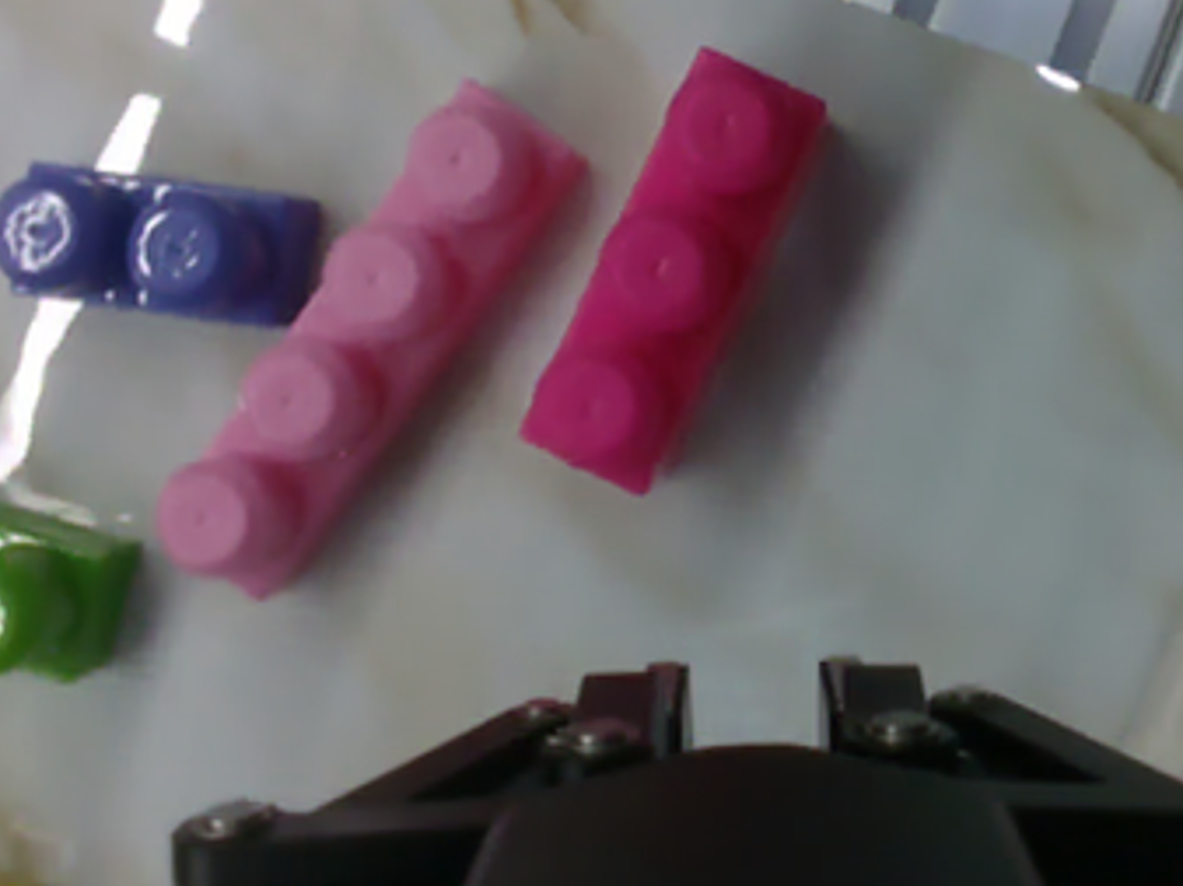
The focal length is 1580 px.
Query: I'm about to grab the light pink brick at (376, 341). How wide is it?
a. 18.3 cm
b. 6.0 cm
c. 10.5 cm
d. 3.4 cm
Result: d. 3.4 cm
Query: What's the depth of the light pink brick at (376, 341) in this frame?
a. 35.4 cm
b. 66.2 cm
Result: a. 35.4 cm
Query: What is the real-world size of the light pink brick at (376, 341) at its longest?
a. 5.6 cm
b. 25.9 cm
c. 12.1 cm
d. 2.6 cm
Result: c. 12.1 cm
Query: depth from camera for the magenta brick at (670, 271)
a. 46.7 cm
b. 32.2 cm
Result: b. 32.2 cm
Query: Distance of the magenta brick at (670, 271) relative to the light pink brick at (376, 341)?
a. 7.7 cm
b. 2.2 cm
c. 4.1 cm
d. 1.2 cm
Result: a. 7.7 cm
